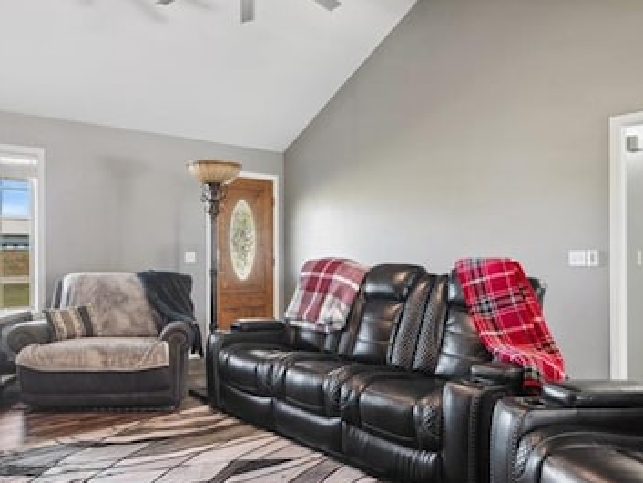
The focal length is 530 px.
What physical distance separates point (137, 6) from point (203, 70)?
1.00 meters

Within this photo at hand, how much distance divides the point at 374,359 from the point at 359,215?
106 inches

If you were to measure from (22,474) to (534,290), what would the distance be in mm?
2916

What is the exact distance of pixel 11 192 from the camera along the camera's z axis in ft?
14.8

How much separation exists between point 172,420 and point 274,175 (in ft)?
12.3

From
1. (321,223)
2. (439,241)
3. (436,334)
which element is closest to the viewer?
(436,334)

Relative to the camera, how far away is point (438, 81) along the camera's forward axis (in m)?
5.13

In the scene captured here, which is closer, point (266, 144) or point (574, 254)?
point (574, 254)

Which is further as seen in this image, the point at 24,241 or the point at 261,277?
the point at 261,277

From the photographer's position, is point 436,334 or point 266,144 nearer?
point 436,334

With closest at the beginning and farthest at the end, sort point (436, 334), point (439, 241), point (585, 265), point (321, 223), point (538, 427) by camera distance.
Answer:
1. point (538, 427)
2. point (436, 334)
3. point (585, 265)
4. point (439, 241)
5. point (321, 223)

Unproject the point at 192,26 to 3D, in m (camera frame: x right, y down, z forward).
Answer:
(-1.12, -1.83, 4.47)

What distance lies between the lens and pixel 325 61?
18.3 feet

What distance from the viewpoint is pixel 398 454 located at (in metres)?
2.56

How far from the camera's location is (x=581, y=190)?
4254 mm

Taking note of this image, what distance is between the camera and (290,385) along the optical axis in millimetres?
3091

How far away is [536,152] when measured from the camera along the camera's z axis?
177 inches

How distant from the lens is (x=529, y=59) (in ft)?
14.8

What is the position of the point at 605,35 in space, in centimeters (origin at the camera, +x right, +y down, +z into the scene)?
(199, -147, 412)

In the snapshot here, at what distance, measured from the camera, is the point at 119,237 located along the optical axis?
5.15 m

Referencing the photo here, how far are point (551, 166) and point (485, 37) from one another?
4.18 ft

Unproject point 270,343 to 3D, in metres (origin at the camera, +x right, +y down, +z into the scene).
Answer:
(-0.39, 0.74, 3.80)

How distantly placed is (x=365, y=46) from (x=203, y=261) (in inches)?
113
